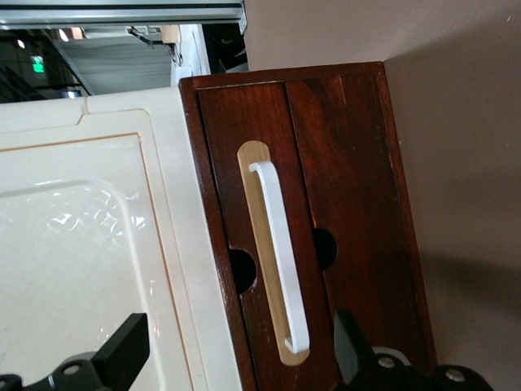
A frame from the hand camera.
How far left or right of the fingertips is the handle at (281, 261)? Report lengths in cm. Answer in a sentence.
It's 2.7 centimeters right.

